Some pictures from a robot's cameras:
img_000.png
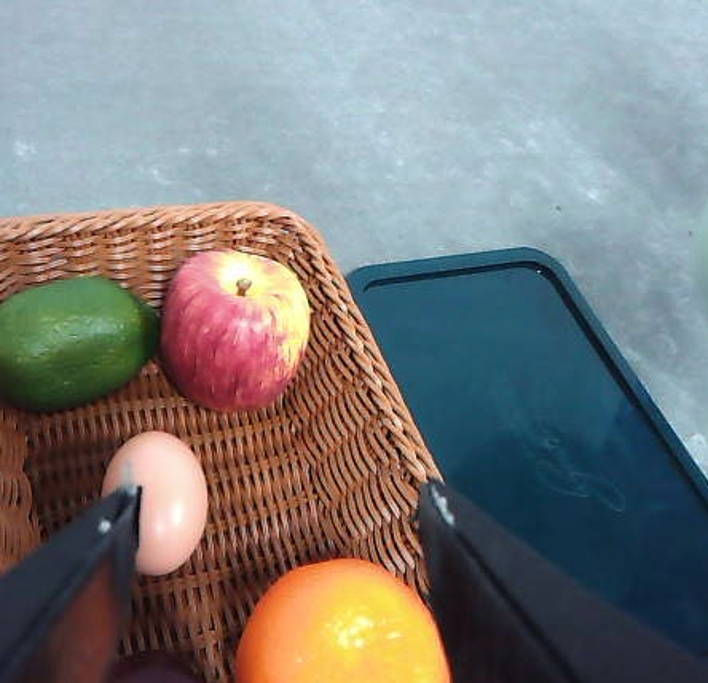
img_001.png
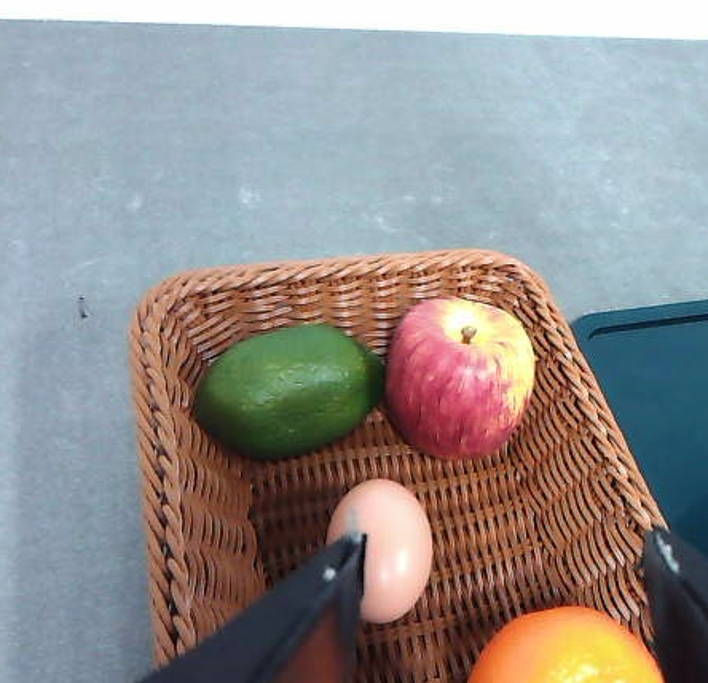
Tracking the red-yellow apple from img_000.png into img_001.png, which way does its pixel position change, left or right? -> right
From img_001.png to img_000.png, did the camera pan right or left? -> right
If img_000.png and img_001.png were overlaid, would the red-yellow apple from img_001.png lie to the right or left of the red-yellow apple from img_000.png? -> right
